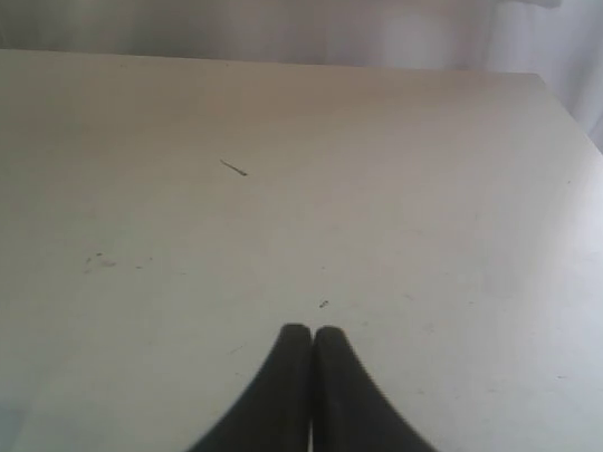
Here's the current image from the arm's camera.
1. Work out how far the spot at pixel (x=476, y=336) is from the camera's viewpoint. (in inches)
13.3 in
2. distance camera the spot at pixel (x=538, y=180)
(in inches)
19.2 in
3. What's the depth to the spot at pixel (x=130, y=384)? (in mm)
304 mm
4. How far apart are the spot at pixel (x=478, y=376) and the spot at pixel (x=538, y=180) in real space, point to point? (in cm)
24.0 cm
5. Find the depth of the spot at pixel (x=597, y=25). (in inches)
26.9 in
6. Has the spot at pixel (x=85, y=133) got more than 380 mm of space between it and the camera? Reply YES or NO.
YES
